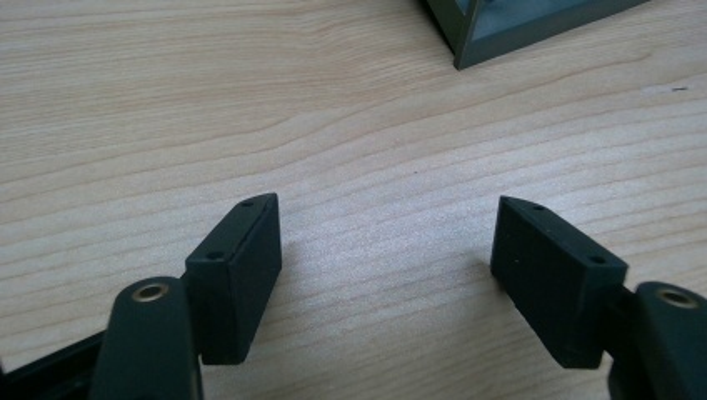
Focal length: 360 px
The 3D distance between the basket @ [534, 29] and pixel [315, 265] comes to 13.2 centimetres.
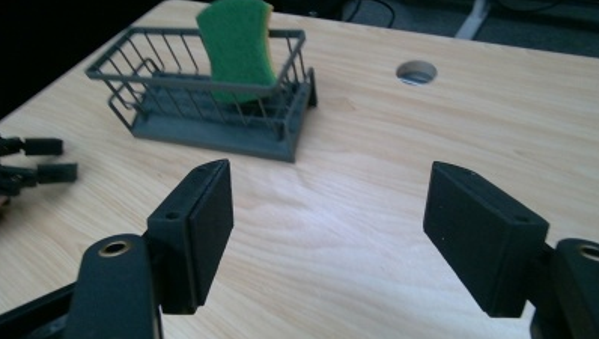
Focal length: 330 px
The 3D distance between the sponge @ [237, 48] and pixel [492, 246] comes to 30.8 centimetres.
